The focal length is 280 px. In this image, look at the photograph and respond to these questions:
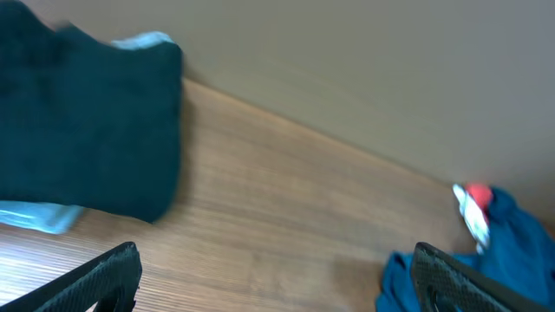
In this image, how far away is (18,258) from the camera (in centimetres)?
25.7

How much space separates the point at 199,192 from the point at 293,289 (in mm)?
174

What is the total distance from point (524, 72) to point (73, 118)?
0.628 metres

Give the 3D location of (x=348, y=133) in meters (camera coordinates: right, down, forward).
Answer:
(0.143, -0.047, 0.576)

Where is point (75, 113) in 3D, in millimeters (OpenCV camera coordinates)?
(-219, -47, 300)

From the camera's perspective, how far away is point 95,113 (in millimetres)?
305

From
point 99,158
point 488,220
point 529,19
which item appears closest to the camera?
point 99,158

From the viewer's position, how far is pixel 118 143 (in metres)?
0.287

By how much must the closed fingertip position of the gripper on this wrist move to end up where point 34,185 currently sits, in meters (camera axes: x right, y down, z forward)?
(-0.203, -0.010, 0.137)

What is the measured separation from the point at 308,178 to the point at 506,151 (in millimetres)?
432

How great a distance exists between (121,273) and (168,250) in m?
0.255

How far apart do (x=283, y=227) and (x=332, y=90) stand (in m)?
0.256

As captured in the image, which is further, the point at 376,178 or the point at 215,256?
the point at 376,178

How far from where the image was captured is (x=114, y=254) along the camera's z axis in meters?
0.081

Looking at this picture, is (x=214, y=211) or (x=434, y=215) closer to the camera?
(x=214, y=211)

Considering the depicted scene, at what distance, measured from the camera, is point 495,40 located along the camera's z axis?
40.4 centimetres

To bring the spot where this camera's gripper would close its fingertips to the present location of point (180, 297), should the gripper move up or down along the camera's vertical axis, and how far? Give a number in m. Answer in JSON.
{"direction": "down", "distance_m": 0.115}

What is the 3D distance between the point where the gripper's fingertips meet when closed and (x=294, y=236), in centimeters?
31.6

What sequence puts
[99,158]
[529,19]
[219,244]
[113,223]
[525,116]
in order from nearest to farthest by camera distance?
[99,158] → [113,223] → [219,244] → [529,19] → [525,116]

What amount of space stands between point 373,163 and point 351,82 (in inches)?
7.59

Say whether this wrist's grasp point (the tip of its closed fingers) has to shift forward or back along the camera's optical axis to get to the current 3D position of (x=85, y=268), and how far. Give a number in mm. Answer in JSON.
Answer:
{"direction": "back", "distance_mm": 23}

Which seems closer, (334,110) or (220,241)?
(220,241)

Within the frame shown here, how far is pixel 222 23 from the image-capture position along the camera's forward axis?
1.398ft

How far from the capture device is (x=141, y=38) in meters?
0.415

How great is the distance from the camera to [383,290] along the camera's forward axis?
407 millimetres

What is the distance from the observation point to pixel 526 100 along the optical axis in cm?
47.8

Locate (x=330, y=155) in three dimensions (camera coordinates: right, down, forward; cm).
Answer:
(10.2, -0.2, 54.7)
